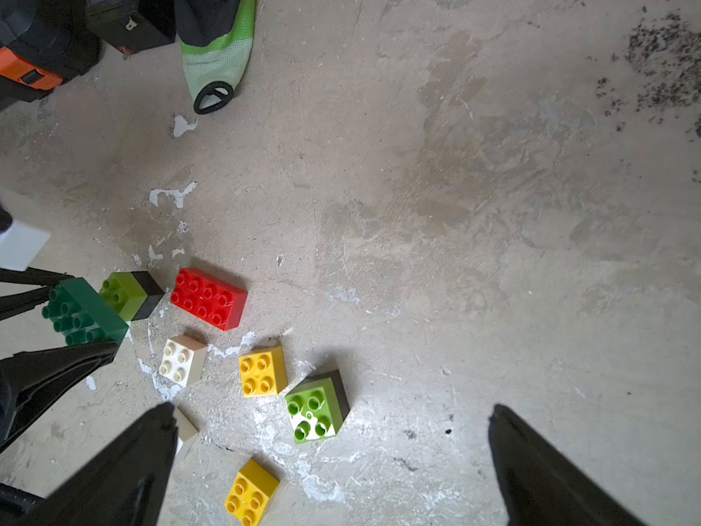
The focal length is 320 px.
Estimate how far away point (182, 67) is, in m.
0.33
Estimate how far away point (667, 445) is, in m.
0.19
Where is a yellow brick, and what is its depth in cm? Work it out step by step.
Pixel: (252, 490)
Edges: (232, 485), (268, 503)
Span in pixels = √((268 - 232)² + (503 - 485)²) = 40 px
Physical span ≈ 3.2 cm
Distance = focal length × physical span / span in pixels = 320 × 3.2 / 40 = 25.6 cm
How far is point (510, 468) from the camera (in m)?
0.09
